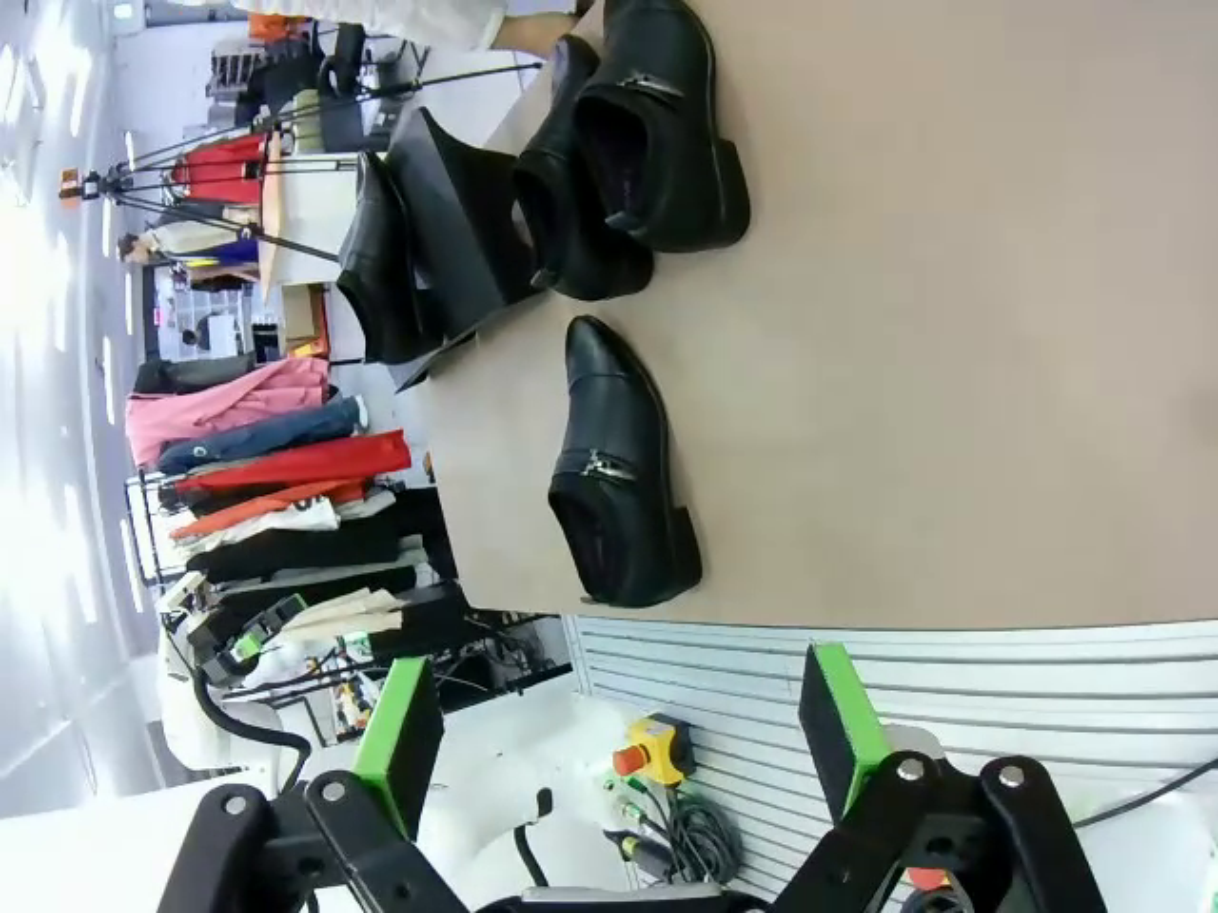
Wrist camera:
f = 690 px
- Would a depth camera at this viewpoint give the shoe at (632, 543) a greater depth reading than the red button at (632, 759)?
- no
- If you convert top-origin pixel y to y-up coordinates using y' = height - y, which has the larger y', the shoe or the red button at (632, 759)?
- the shoe
